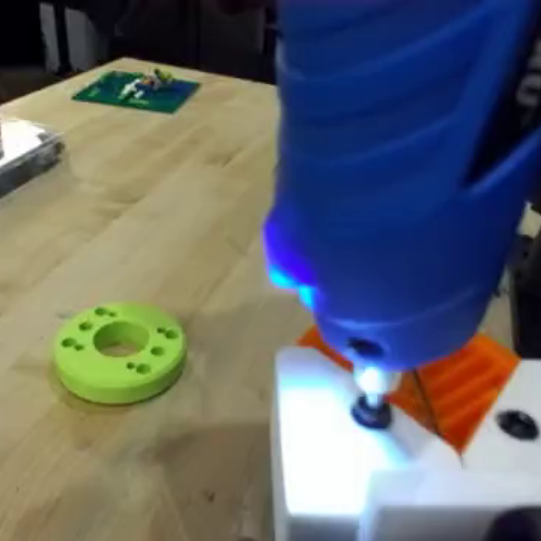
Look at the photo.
[INFO] the green disc grip opening: 3.4 inches
[INFO] measured depth of the green disc: 15.2 inches
